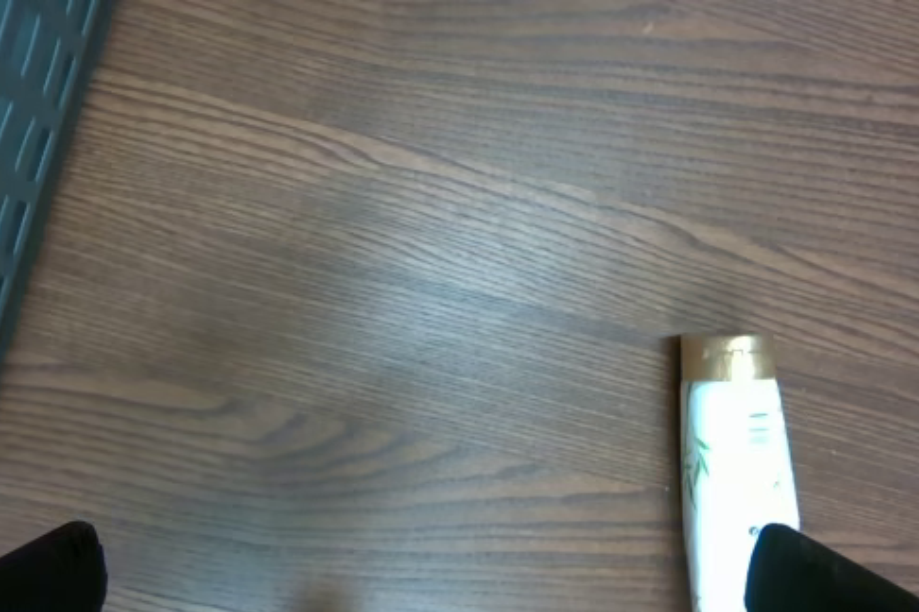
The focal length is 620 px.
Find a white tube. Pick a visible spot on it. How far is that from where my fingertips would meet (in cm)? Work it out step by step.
Where the fingertips would meet: pixel (410, 559), depth ≈ 9.5 cm
White tube: pixel (740, 488), depth ≈ 32.9 cm
Forward = object depth − fingertip depth = 32.9 − 9.5 = 23.4 cm
Right of the fingertips ≈ 17.5 cm
Down from the fingertips ≈ 4.5 cm
Total distance = √(forward² + right² + down²) = √(23.4² + 17.5² + 4.5²) = 29.6 cm
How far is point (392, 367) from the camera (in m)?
0.352
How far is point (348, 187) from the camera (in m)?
0.345
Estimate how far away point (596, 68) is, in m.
0.355
